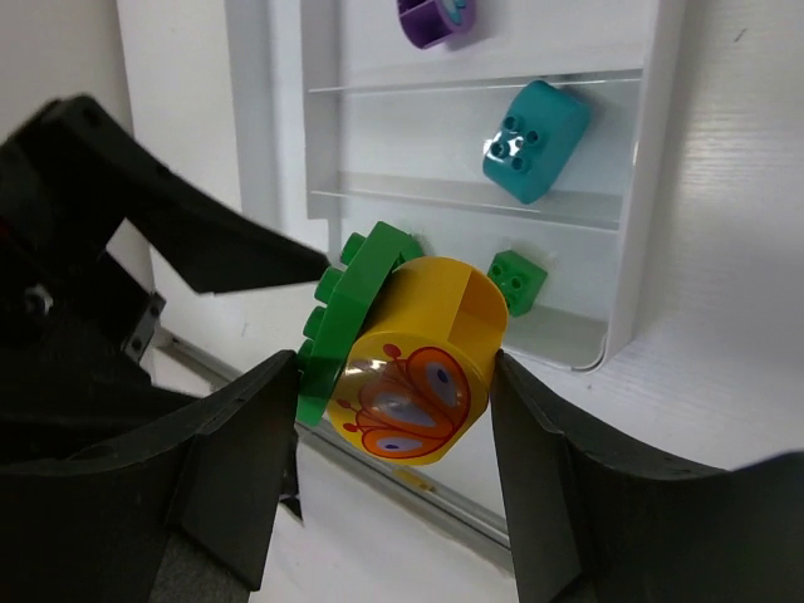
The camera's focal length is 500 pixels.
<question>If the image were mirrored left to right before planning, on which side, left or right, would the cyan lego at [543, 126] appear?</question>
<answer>Left.</answer>
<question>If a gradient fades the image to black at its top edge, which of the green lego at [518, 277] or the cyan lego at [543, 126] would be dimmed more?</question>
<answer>The cyan lego.</answer>
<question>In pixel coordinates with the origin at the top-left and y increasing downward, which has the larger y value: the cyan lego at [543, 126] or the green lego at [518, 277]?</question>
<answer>The green lego.</answer>
